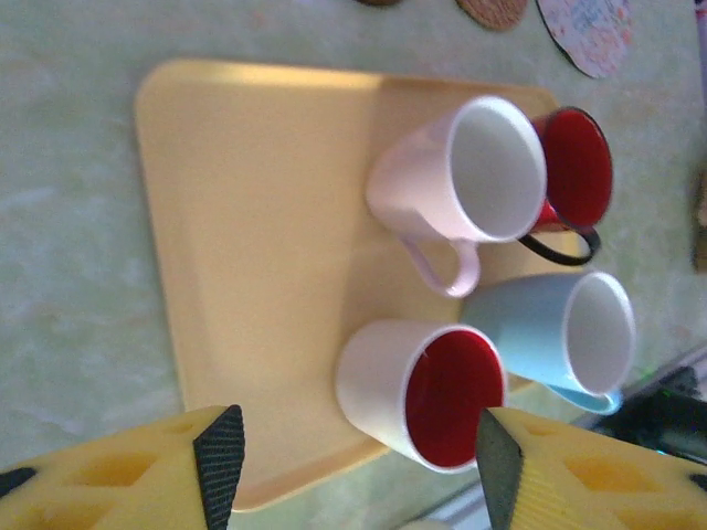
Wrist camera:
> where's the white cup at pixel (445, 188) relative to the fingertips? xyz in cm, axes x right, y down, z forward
[4.7, -7.0, 13.2]
